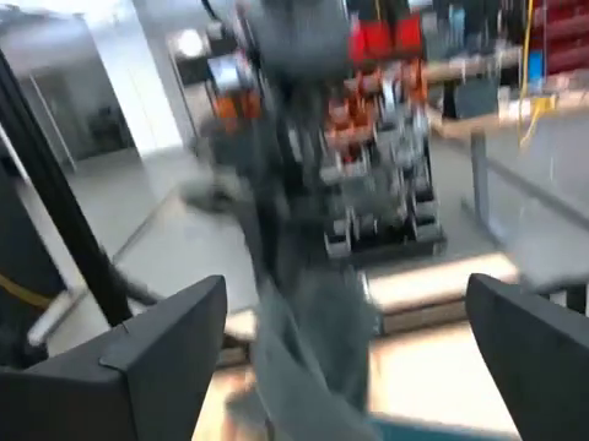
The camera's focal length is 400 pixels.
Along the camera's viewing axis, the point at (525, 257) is 97.1 inches out.
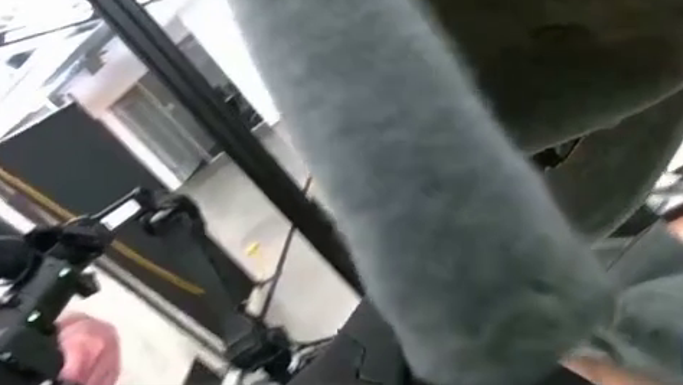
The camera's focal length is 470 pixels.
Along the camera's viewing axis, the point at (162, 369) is 99.7 inches out.
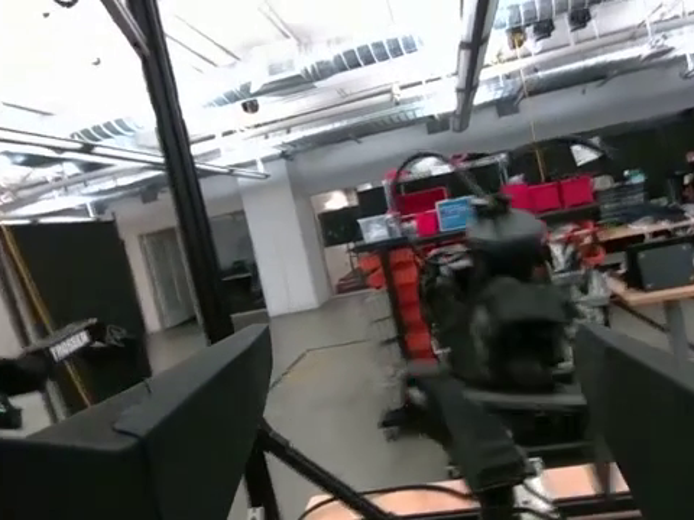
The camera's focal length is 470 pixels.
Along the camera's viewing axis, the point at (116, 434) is 2.4 inches out.
